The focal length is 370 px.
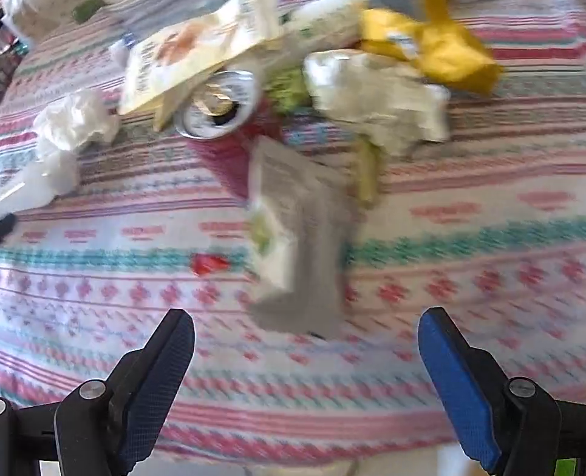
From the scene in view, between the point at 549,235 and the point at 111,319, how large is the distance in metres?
0.30

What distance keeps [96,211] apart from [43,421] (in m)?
0.25

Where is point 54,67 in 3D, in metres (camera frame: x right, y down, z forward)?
(-0.355, -0.244, 0.427)

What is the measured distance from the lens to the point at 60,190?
0.965 feet

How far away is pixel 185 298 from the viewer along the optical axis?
0.23 meters

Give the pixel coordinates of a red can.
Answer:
[219,108]

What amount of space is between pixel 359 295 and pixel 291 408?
7.6cm

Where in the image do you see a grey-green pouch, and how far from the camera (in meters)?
(296,232), 0.179 meters

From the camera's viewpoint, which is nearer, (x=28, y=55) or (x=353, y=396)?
(x=353, y=396)

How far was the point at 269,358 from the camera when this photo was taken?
209 mm

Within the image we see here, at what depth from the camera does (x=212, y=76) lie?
19.1 centimetres

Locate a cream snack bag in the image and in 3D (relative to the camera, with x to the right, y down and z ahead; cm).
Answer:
[196, 50], at (-7.6, -14.3, 25.4)

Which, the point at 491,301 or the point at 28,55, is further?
the point at 28,55

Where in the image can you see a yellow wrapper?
[433,38]

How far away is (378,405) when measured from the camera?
0.18 m

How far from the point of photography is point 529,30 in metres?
0.24

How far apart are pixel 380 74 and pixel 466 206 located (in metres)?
0.10

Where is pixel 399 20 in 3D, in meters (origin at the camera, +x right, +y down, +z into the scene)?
(0.063, -0.129, 0.190)

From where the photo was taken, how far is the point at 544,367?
0.16 m

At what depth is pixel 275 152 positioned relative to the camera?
189mm
